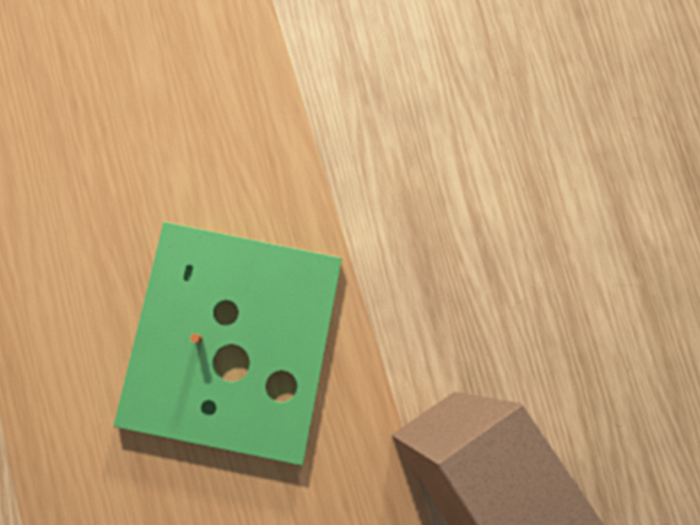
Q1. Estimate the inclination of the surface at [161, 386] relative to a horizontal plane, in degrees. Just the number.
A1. 0

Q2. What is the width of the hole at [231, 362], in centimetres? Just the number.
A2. 2

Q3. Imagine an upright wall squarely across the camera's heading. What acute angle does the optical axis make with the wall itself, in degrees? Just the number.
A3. 11

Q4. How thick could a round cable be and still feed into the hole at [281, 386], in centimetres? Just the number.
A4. 2

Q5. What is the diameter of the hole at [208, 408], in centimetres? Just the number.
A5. 1

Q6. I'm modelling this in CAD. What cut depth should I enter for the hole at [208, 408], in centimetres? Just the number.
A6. 1

